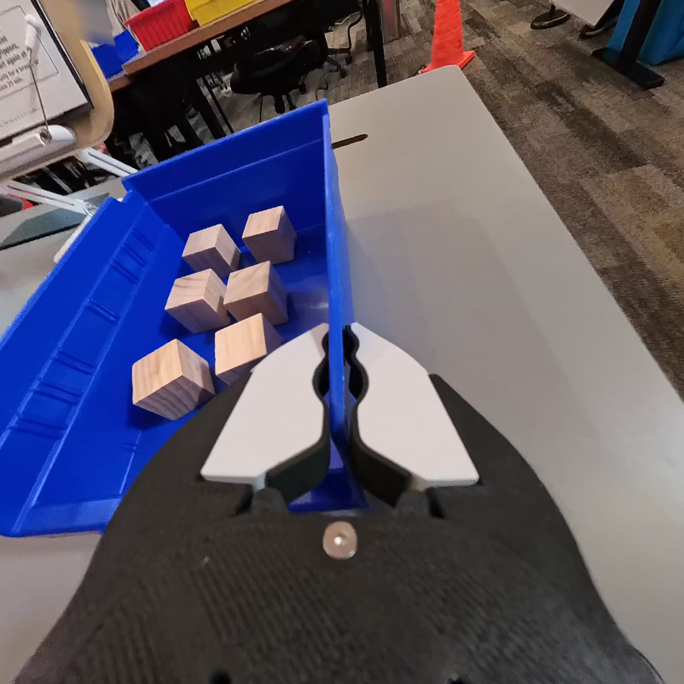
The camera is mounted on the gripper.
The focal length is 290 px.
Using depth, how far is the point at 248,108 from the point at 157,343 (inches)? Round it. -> My estimate is 153 in.
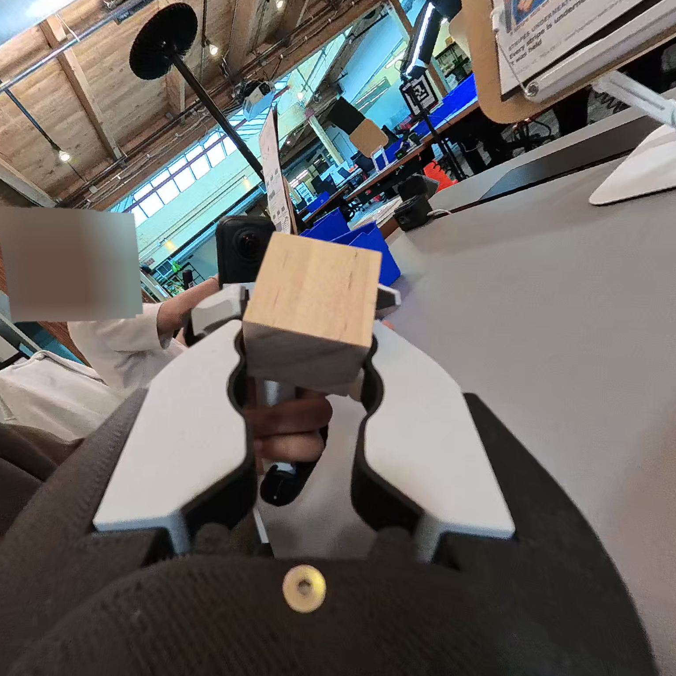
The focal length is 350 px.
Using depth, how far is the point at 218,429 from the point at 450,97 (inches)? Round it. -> My estimate is 104 in.
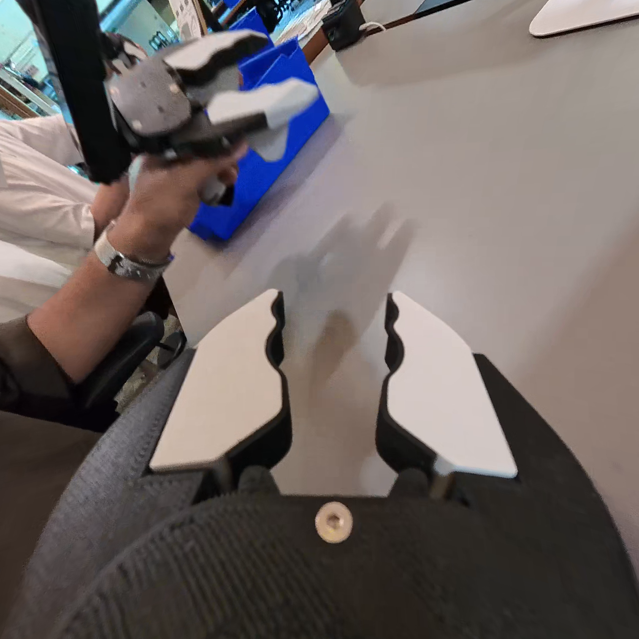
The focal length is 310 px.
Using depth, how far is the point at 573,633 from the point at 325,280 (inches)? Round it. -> My estimate is 10 in.
